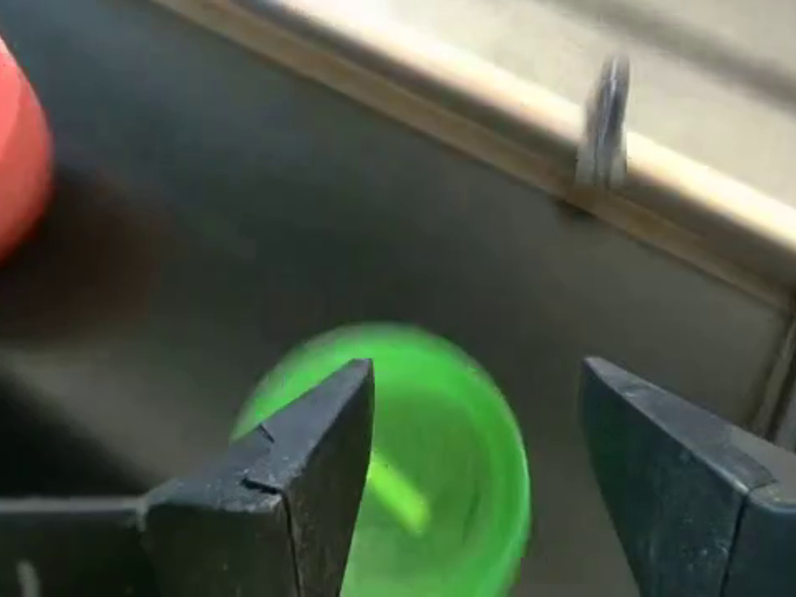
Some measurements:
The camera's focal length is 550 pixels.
Is the gripper lined up with the green bowl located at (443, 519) to within 4.7 cm?
no
